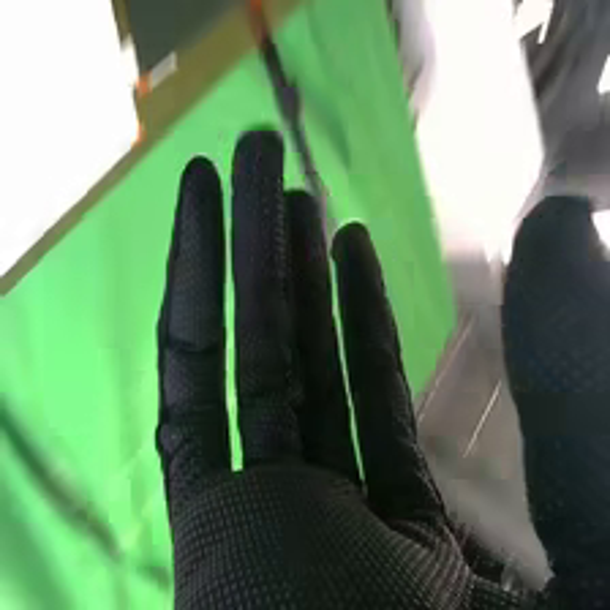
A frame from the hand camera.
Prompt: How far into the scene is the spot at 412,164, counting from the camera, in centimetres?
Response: It's roughly 148.4 centimetres from the lens.

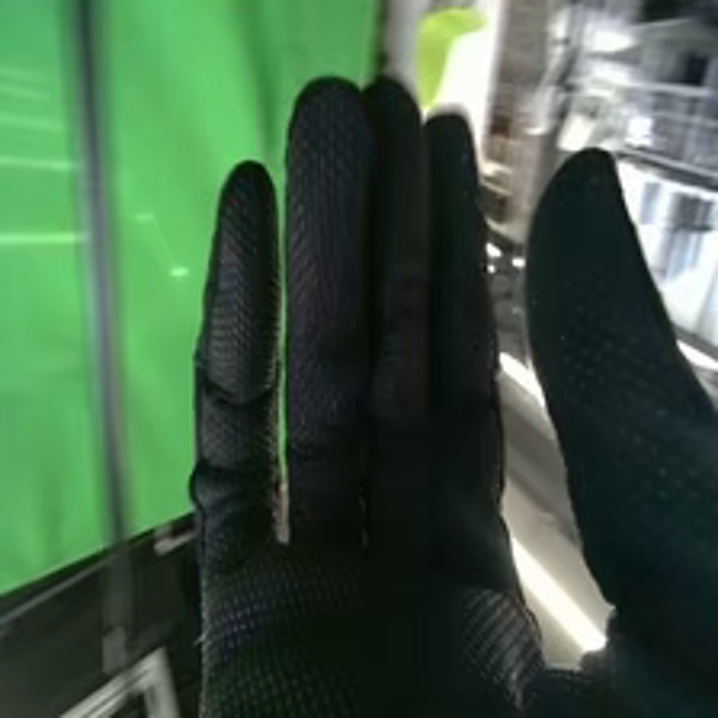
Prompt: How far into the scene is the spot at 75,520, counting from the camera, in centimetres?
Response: It's roughly 100.3 centimetres from the lens.

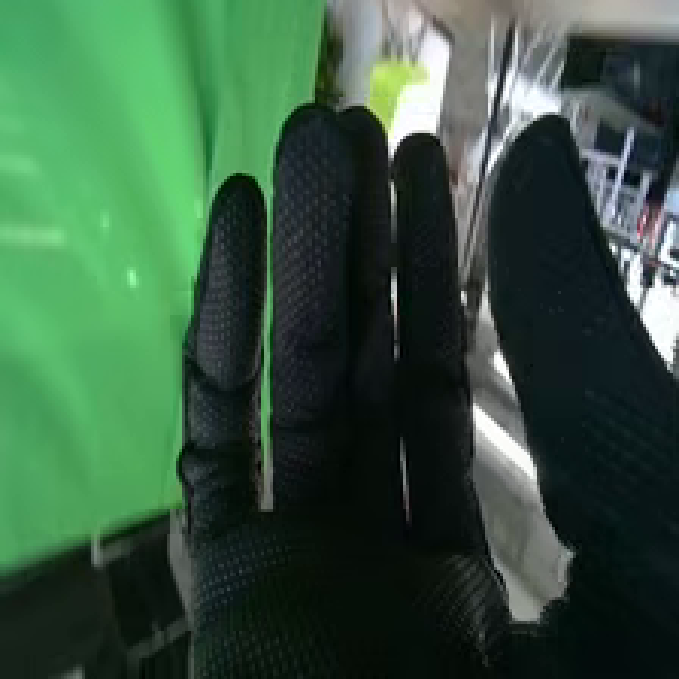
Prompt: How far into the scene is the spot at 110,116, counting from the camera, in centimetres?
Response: It's roughly 90.0 centimetres from the lens.

